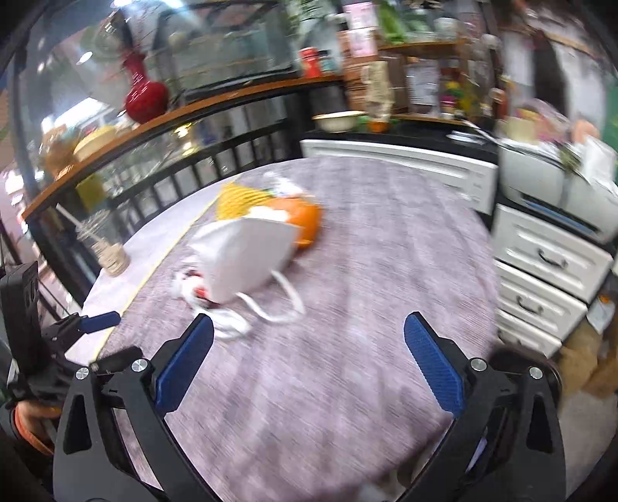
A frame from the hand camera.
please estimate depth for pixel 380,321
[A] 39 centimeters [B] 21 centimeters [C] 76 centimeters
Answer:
B
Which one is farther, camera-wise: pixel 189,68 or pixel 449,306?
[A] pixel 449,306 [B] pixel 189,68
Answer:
B
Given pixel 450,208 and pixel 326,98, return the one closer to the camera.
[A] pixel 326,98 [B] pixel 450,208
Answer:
B
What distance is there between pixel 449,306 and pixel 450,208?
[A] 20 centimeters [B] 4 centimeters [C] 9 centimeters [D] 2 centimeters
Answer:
A
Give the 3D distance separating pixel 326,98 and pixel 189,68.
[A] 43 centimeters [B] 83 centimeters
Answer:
B
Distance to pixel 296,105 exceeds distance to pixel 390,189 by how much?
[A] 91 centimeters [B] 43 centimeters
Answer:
A
